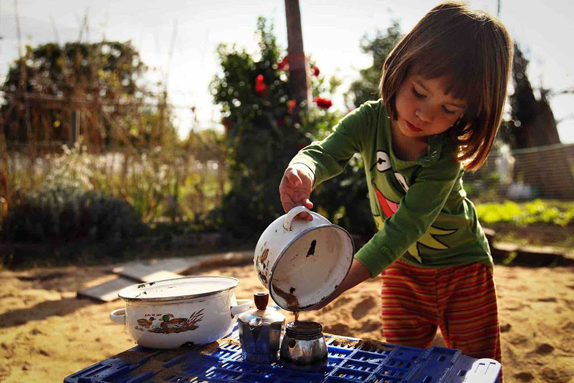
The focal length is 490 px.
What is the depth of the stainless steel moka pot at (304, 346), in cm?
138.1
